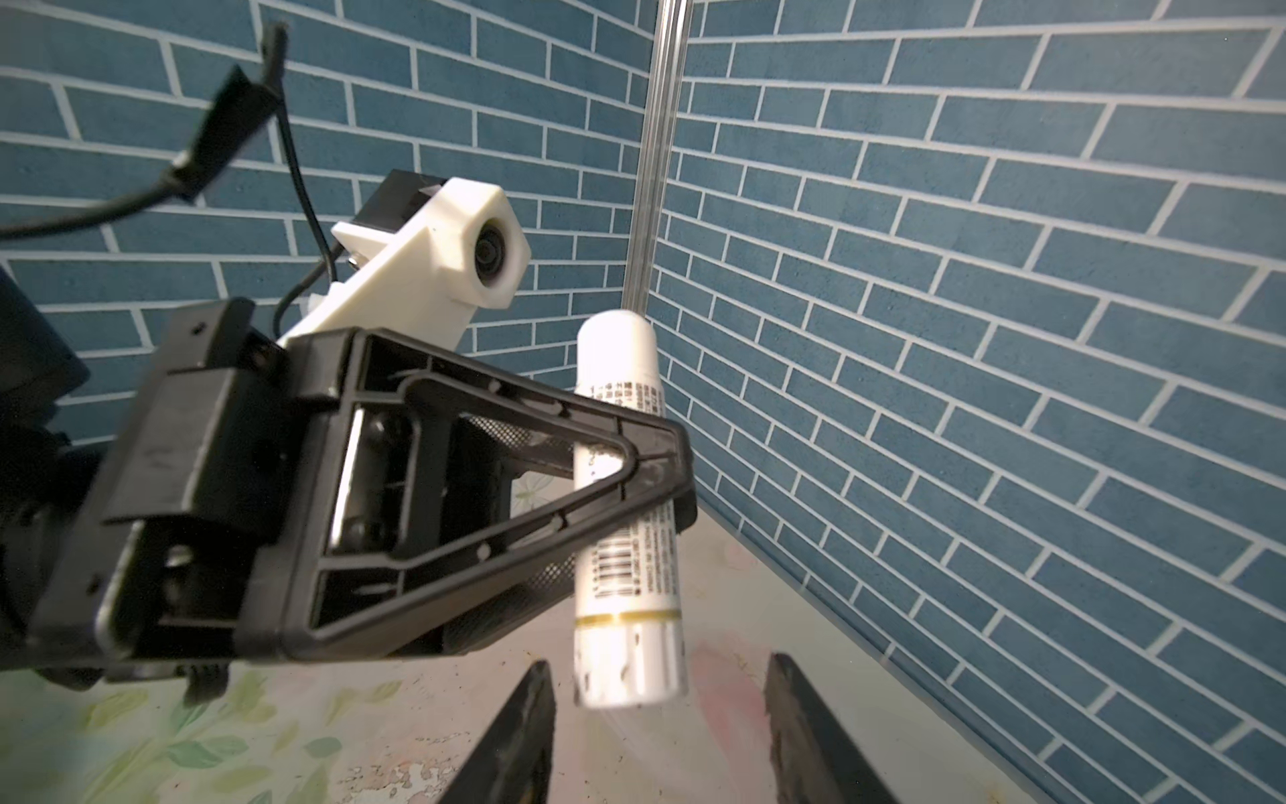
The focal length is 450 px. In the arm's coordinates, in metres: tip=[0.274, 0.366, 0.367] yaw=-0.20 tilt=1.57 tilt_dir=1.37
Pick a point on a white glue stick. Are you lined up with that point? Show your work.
White glue stick: pixel (631, 671)
Spot straight below the gripper: (649, 680)
Offset right in the picture ≈ -0.004 m
Offset up in the picture ≈ 0.001 m
Picture right, in the arm's axes = (cos(yaw), sin(yaw)) = (cos(-0.20), sin(-0.20)) = (0.980, -0.199)
Picture up, in the arm's axes = (-sin(yaw), cos(yaw)) = (0.199, 0.980)
Move = offset right × picture right + offset up × picture up = -0.004 × (0.980, -0.199) + 0.001 × (0.199, 0.980) = (-0.004, 0.002) m
Target = tip + move = (0.274, 0.366) + (-0.004, 0.002) = (0.270, 0.368) m
Length of the move = √((-0.004)² + 0.002²) = 0.004 m
Lined up (within 0.02 m)? 0.004 < 0.02, so yes
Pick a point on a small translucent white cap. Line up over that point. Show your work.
Small translucent white cap: pixel (618, 339)
Spot straight below the gripper: (649, 680)
Offset right in the picture ≈ -0.017 m
Offset up in the picture ≈ 0.059 m
Picture right, in the arm's axes = (cos(yaw), sin(yaw)) = (cos(-0.20), sin(-0.20)) = (0.980, -0.199)
Picture up, in the arm's axes = (-sin(yaw), cos(yaw)) = (0.199, 0.980)
Move = offset right × picture right + offset up × picture up = -0.017 × (0.980, -0.199) + 0.059 × (0.199, 0.980) = (-0.005, 0.061) m
Target = tip + move = (0.274, 0.366) + (-0.005, 0.061) = (0.269, 0.427) m
Length of the move = √((-0.005)² + 0.061²) = 0.061 m
Lined up to begin with (within 0.02 m)? 0.061 ≥ 0.02, so no
